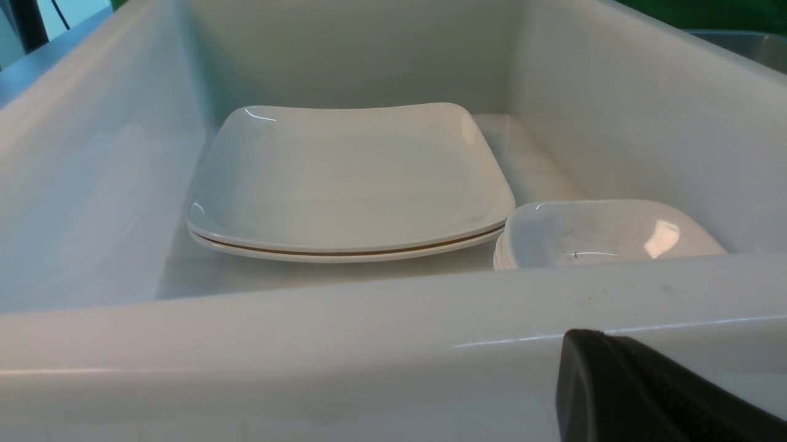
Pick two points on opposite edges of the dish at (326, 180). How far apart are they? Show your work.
Physical span ≈ 24.2 cm
Opposite edges: (195, 181), (503, 176)
Span in pixels = √((503 - 195)² + (181 - 176)²) = 308 px
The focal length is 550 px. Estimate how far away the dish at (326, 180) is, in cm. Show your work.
Depth = focal length × physical span / span in pixels = 550 × 24.2 / 308 = 43.2 cm
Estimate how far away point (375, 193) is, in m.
0.45
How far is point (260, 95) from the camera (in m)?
0.58
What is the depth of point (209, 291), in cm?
35.6
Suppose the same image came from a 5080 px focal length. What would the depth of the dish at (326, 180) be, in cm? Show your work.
Depth = focal length × physical span / span in pixels = 5080 × 24.2 / 308 = 399.1 cm
